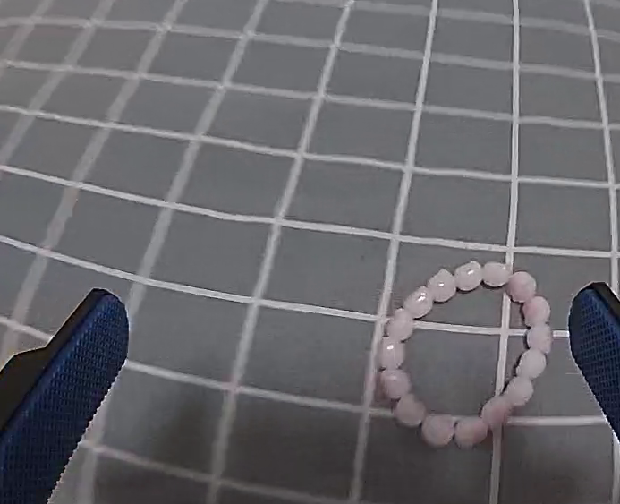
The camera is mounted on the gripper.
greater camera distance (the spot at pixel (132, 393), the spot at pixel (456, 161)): The spot at pixel (456, 161).
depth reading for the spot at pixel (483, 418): 19 cm.
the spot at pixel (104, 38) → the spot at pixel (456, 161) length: 21 cm.
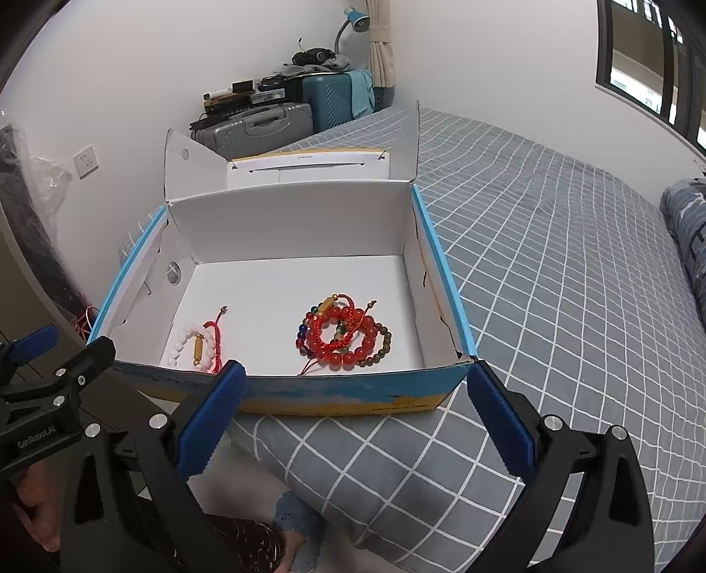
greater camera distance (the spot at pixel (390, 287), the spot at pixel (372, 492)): The spot at pixel (390, 287).
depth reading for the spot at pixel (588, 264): 40 cm.
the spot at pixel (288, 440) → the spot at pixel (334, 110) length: 117 cm.
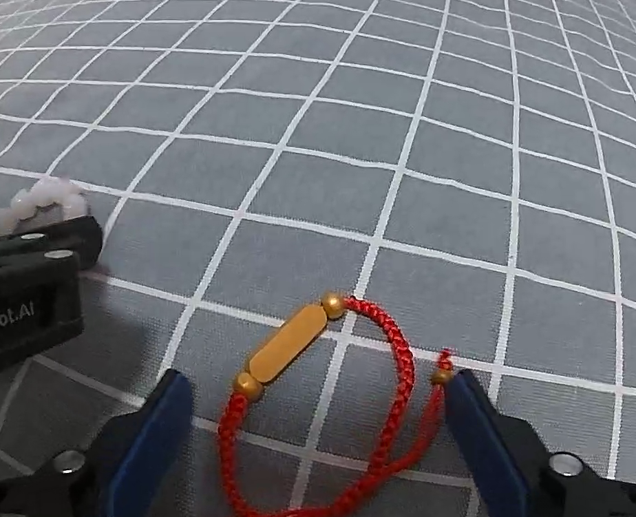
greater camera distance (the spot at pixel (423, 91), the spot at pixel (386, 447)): The spot at pixel (423, 91).
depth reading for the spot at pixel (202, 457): 11 cm.
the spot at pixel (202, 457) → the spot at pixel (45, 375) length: 6 cm.
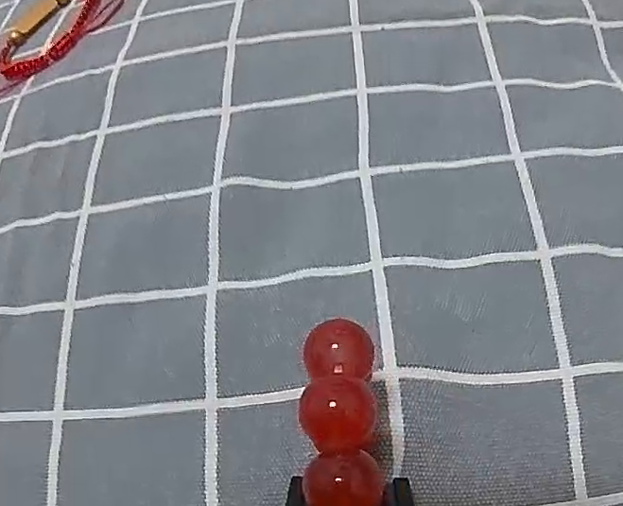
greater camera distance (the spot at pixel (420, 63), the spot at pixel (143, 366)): The spot at pixel (420, 63).
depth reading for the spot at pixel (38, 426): 15 cm.
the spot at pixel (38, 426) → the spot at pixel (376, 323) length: 10 cm.
